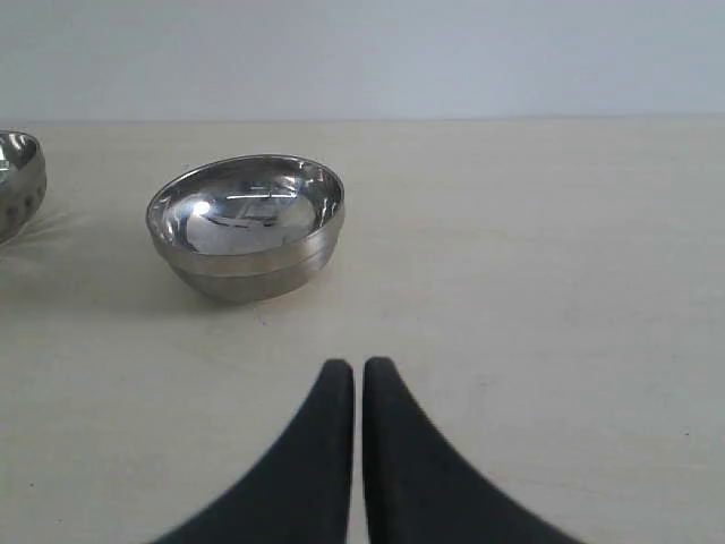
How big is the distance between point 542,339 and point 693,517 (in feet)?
0.408

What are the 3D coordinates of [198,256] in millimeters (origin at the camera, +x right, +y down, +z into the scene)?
(-100, 5, 346)

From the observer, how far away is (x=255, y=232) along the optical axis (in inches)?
17.90

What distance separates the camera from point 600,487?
274 mm

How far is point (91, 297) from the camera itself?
0.410 metres

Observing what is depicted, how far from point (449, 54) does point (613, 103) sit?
19.2cm

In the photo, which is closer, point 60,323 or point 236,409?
point 236,409

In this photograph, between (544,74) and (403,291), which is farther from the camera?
(544,74)

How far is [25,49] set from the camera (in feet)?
2.098

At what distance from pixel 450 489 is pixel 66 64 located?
71.7cm

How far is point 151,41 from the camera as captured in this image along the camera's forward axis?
622mm

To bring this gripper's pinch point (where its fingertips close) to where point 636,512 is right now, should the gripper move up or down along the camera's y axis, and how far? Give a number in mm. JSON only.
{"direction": "down", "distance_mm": 91}

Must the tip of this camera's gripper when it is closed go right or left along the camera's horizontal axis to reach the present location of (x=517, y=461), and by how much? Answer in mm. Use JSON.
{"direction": "right", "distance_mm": 80}

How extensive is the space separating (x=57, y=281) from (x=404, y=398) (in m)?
0.407

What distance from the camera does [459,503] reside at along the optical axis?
6.7cm

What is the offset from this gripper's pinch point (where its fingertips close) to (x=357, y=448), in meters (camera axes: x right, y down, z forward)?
(0.000, 0.004, -0.018)

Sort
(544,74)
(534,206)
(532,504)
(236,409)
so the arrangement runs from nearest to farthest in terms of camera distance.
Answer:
(532,504)
(236,409)
(534,206)
(544,74)

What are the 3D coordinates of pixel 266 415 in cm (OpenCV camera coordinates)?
(-5.3, 9.4, 31.8)

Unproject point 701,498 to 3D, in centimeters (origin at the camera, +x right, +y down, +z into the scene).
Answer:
(16.2, 11.8, 26.7)

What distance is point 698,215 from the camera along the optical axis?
46.5 cm

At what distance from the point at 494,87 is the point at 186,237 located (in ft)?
1.256

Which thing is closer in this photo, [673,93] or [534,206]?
[534,206]

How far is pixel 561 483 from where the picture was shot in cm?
27.7

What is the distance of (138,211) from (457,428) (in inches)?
13.92

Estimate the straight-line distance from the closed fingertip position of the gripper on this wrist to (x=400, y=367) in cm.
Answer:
22.6

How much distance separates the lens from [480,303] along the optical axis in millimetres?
388

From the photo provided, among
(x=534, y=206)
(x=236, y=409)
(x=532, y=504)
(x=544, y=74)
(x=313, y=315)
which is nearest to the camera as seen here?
(x=532, y=504)
